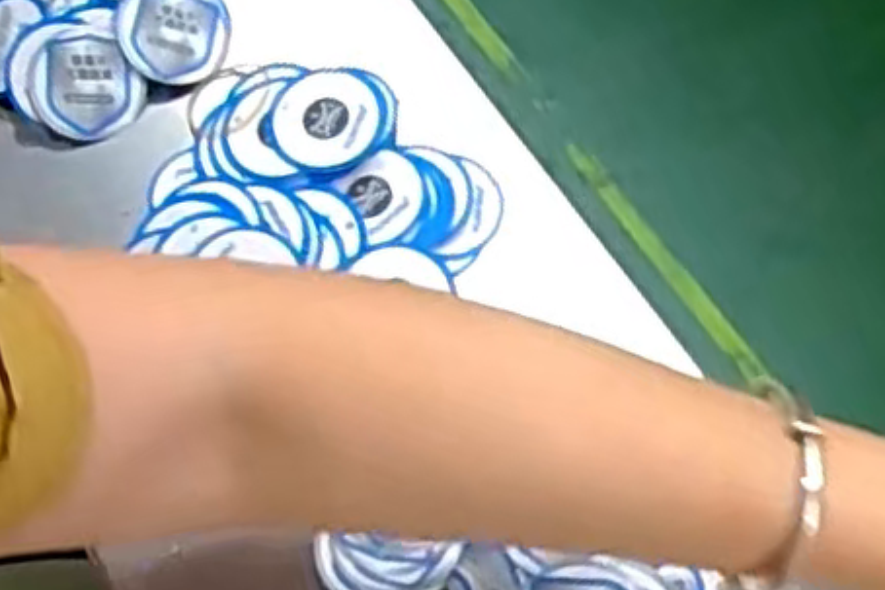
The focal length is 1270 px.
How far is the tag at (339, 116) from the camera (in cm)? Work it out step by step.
Edge pixels: (269, 122), (396, 122)
Real size ≈ 5.4 cm
Apparent size = 396 - 269 = 127 px
Depth = focal length × real size / apparent size = 1270 × 5.4 / 127 = 54.0 cm
